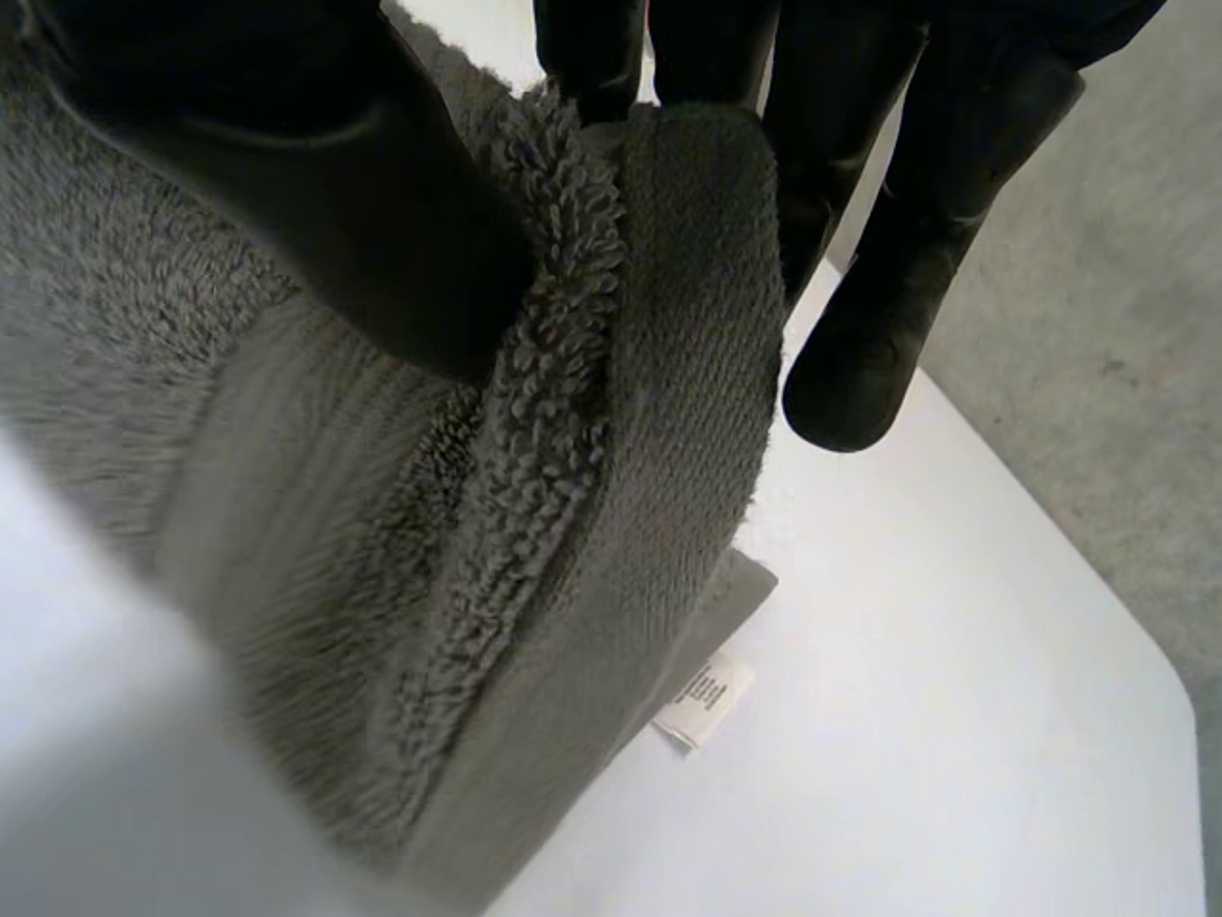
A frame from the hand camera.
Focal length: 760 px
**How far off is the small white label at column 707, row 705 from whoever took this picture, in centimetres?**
Maybe 26.5 cm.

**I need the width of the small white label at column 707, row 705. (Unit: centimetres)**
I'd estimate 1.8 cm.

